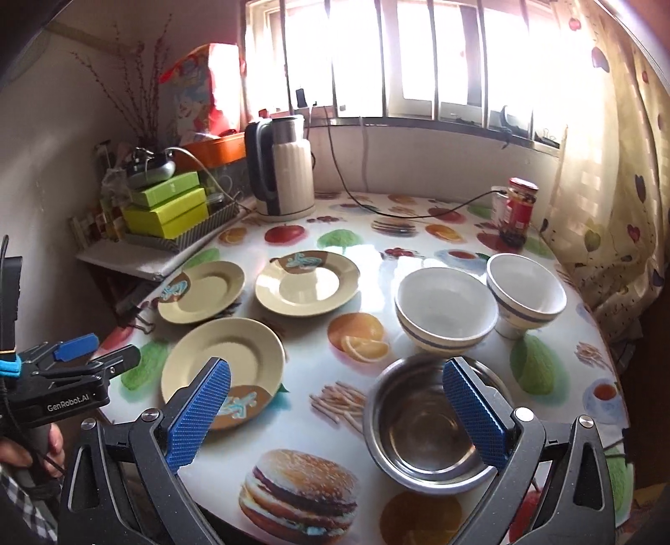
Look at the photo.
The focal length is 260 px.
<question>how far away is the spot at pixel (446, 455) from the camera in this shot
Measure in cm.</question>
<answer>16.7 cm</answer>
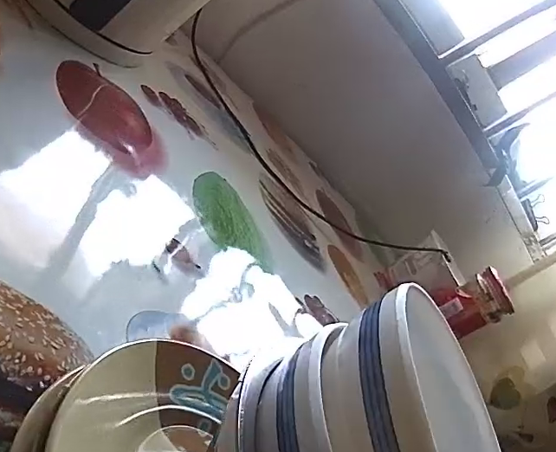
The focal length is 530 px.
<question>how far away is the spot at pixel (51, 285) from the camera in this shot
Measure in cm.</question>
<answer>20.6 cm</answer>
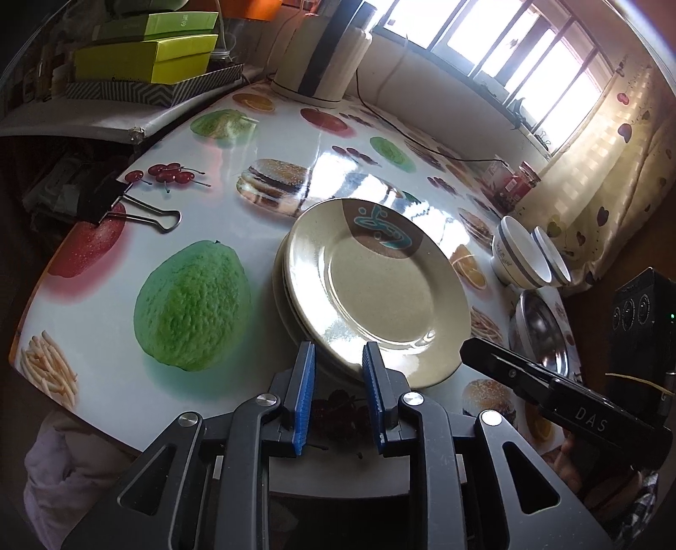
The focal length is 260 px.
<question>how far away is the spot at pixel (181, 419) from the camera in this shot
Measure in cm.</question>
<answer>6.3 cm</answer>
